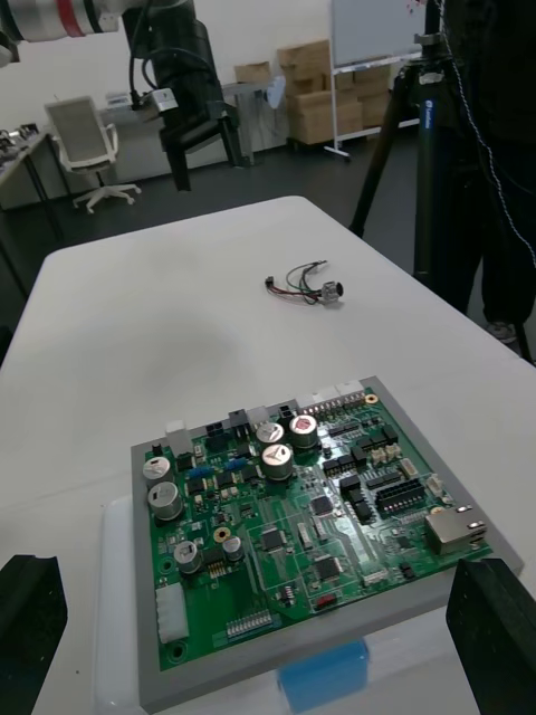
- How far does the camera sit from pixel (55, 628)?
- ~0.3 feet
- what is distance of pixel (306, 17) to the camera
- ~14.1 feet
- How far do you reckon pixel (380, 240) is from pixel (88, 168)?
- ~9.3 feet
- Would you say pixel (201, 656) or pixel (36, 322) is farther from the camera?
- Pixel (36, 322)
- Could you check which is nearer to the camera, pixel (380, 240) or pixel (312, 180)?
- Pixel (380, 240)
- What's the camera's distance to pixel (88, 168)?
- ~13.2 feet
